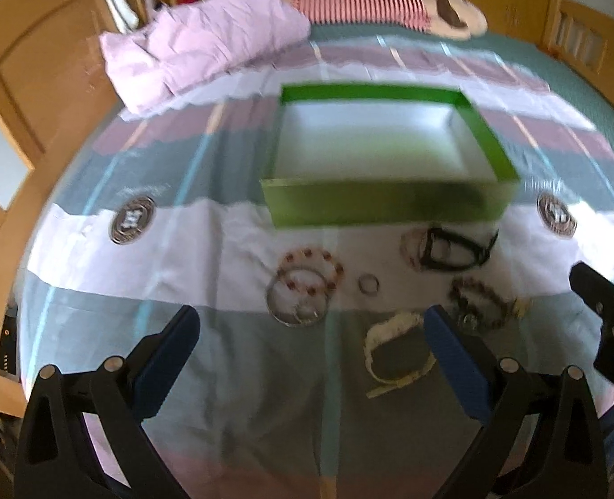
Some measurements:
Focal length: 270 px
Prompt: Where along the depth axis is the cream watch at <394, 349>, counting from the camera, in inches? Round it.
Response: Roughly 9 in.

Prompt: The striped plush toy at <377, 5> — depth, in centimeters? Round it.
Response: Roughly 68 cm.

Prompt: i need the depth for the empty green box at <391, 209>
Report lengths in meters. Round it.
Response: Roughly 0.27 m.

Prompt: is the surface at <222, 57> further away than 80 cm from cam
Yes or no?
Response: No.

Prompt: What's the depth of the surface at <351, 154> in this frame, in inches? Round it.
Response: Roughly 14 in.

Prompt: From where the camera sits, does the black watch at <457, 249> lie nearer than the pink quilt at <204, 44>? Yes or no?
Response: Yes.

